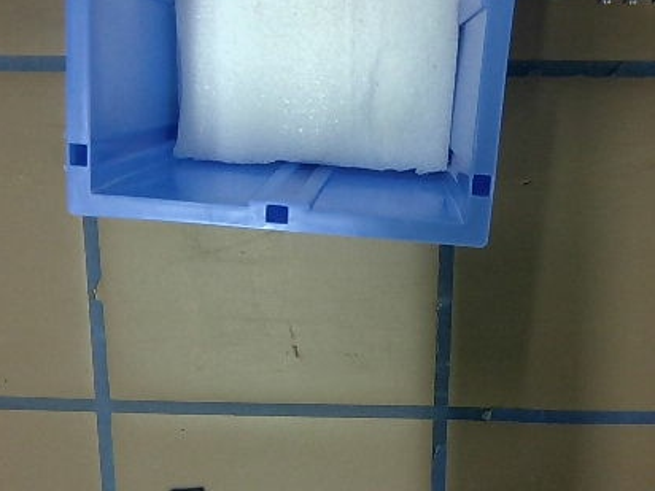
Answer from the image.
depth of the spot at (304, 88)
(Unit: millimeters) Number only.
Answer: 441
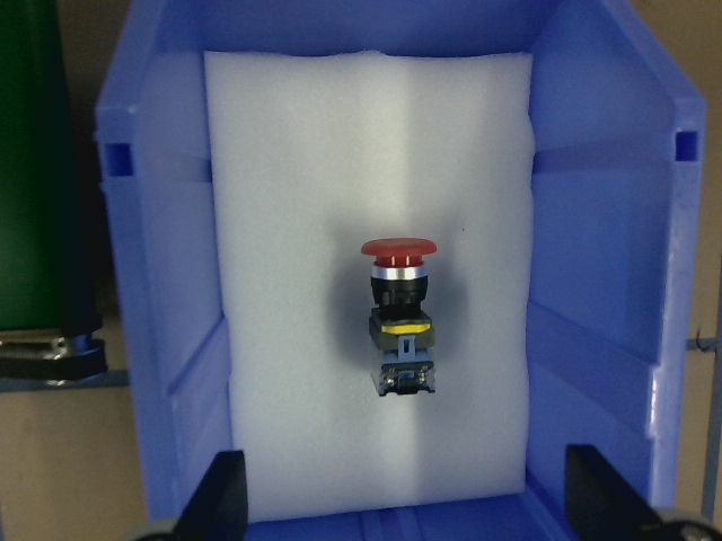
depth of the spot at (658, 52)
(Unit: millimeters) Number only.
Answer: 203
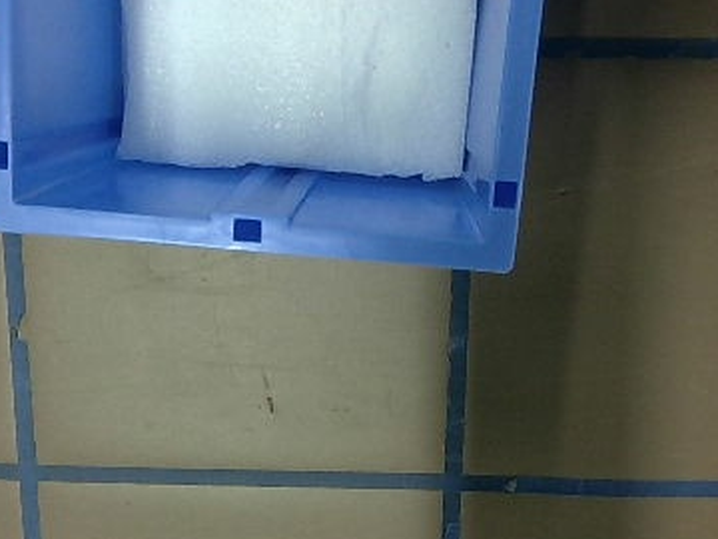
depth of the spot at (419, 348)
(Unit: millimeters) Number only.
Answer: 500
